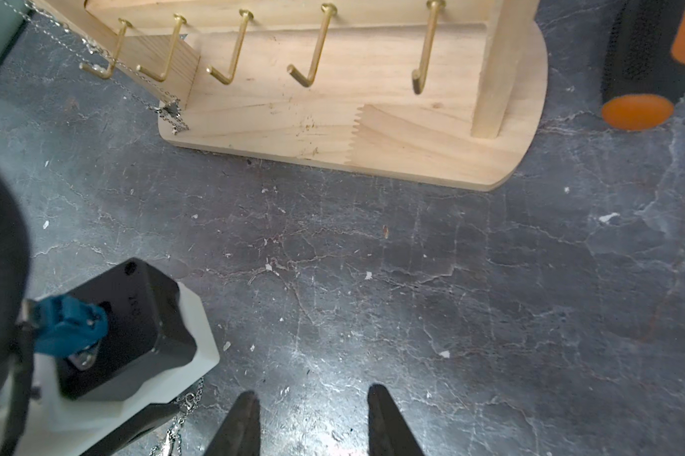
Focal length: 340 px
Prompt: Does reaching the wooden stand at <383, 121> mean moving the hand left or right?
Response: right

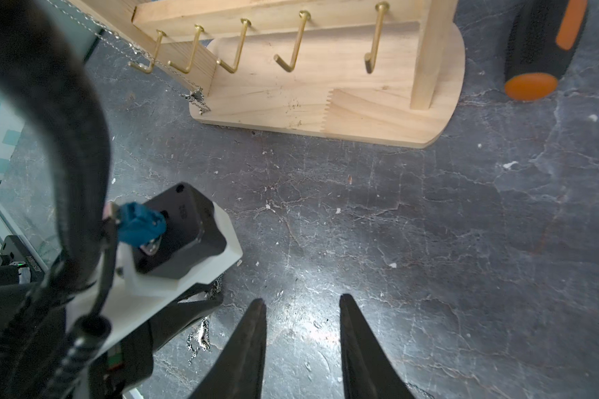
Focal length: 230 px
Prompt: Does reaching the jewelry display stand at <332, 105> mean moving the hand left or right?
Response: right

